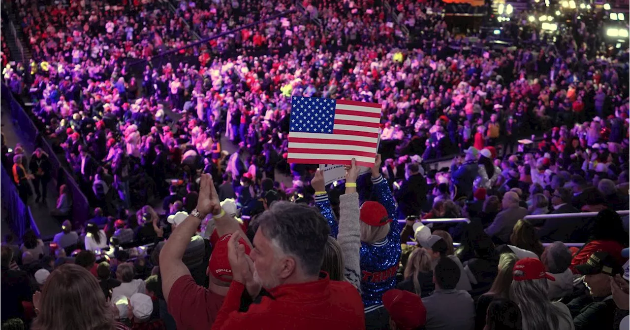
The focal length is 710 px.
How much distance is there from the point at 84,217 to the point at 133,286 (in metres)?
7.81

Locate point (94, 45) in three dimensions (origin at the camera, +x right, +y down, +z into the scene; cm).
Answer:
(-855, -463, 2756)

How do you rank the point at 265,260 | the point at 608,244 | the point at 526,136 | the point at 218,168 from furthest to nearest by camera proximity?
the point at 526,136
the point at 218,168
the point at 608,244
the point at 265,260

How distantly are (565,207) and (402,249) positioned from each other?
9.84ft

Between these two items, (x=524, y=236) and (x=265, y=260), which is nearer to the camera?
(x=265, y=260)

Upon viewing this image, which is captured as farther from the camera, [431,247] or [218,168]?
[218,168]

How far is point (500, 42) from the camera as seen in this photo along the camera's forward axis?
3003cm

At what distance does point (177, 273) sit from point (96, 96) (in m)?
19.3

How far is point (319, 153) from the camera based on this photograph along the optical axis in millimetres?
5148

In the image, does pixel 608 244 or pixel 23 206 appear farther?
pixel 23 206

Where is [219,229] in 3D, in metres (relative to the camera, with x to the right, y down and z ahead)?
(-0.48, 0.32, 3.57)

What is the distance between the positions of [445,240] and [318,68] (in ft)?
66.5

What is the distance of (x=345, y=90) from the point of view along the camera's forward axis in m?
23.3

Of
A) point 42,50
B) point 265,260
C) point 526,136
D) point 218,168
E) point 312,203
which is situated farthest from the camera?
point 42,50

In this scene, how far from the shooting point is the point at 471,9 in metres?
34.2

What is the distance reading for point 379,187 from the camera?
4.79 metres

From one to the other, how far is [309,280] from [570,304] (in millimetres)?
2774

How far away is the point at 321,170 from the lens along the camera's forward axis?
4.63 metres

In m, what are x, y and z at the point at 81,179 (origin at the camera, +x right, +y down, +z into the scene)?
(-4.98, 0.32, 15.20)

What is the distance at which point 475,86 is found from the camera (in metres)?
22.4

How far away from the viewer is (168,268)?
3.23m

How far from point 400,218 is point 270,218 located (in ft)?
28.7

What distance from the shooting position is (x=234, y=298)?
2791 mm
